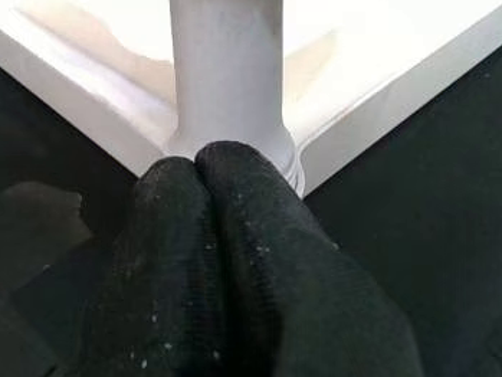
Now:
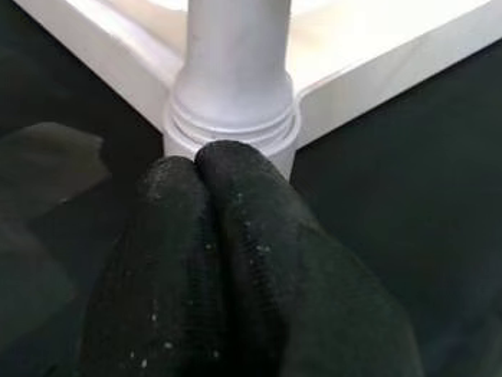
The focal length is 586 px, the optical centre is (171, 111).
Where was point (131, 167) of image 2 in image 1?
[113, 226]
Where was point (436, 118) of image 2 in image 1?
[417, 147]
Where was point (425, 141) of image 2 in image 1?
[407, 173]
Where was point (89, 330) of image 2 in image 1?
on the gripper
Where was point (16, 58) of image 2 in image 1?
out of view
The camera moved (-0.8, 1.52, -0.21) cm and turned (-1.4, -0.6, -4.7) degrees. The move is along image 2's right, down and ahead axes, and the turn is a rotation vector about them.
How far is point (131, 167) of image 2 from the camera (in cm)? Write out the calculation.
Same point in image 1: (113, 226)
Lens distortion: small
Corrected for the turn = (113, 226) rotated by (1.4, 0.6, 4.7) degrees = (111, 206)
Disparity in y = 206 - 167 = 39 px
Pixels from centre = 206 - 111 = 95 px
Depth = (focal length * move down - pixels from centre * move ahead) / disparity = (586 * 1.52 - 95 * (-0.21)) / 39 = (890.72 - (-19.95)) / 39 = 910.67 / 39 = 23.4 cm
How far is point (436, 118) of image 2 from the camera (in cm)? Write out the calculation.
Same point in image 1: (417, 147)
Lens distortion: small
Corrected for the turn = (417, 147) rotated by (1.4, 0.6, 4.7) degrees = (421, 153)
Disparity in y = 153 - 118 = 35 px
Pixels from centre = 153 - 111 = 42 px
Depth = (focal length * move down - pixels from centre * move ahead) / disparity = (586 * 1.52 - 42 * (-0.21)) / 35 = (890.72 - (-8.82)) / 35 = 899.54 / 35 = 25.7 cm
